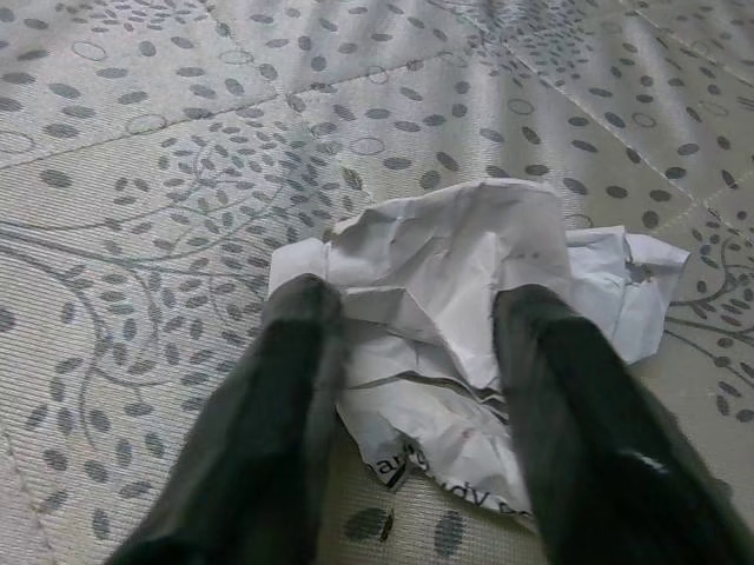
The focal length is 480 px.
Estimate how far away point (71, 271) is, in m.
0.106
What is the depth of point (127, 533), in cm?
8.1
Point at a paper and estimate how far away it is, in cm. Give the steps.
Pixel: (417, 267)
Edge pixels: (380, 480), (522, 180)
Size in pixels = √((522 - 380)² + (480 - 180)²) = 332 px
Real size ≈ 7.5 cm
Distance = focal length · real size / size in pixels = 480 · 7.5 / 332 = 10.8 cm
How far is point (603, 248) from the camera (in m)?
0.121
